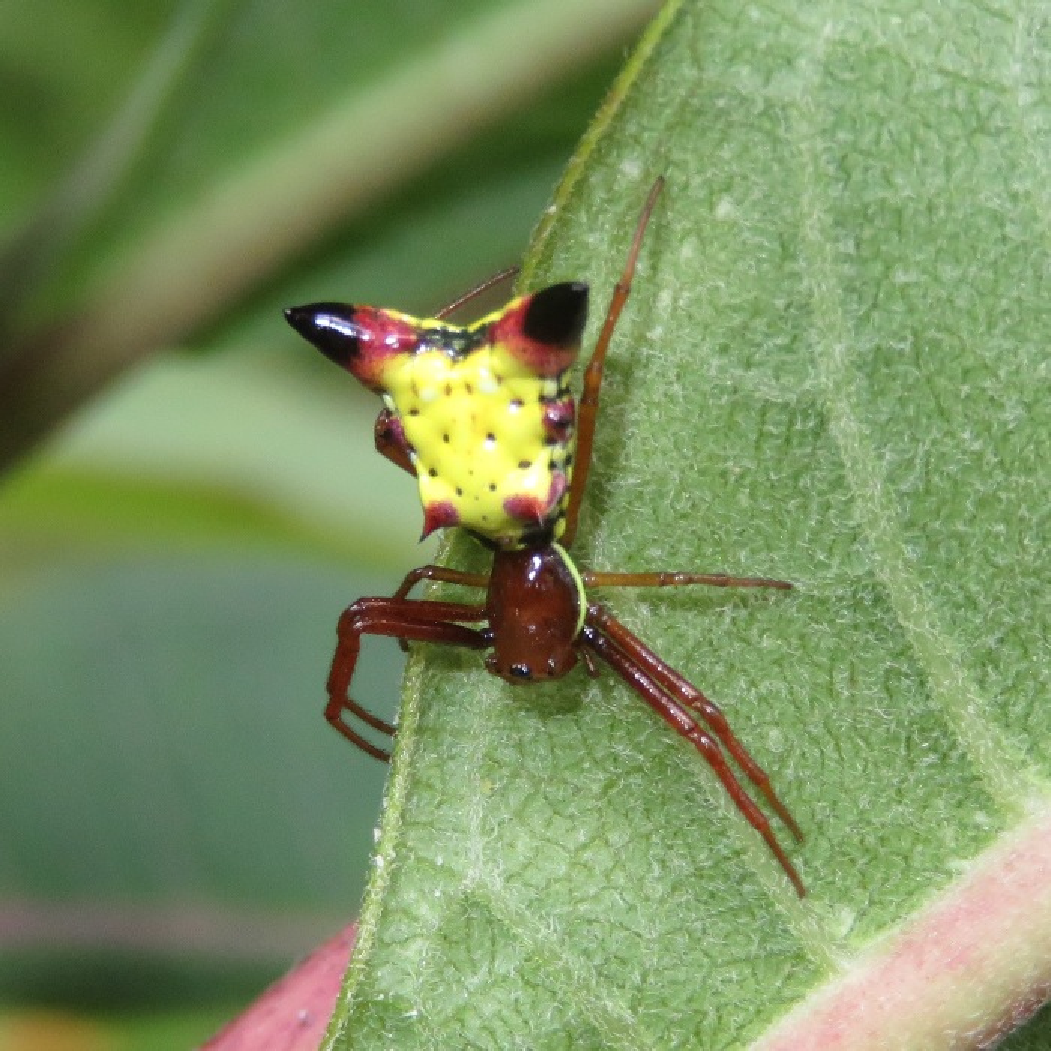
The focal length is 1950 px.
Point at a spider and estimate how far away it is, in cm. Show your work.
Pixel: (514, 503)
Edges: (394, 311), (802, 894)
Size in the image = √((802 - 394)² + (894 - 311)²) = 712 px
Physical size ≈ 1.4 cm
Depth = focal length × physical size / size in the image = 1950 × 1.4 / 712 = 3.8 cm
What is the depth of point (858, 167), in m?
0.03
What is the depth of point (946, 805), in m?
0.04
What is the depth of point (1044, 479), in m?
0.03
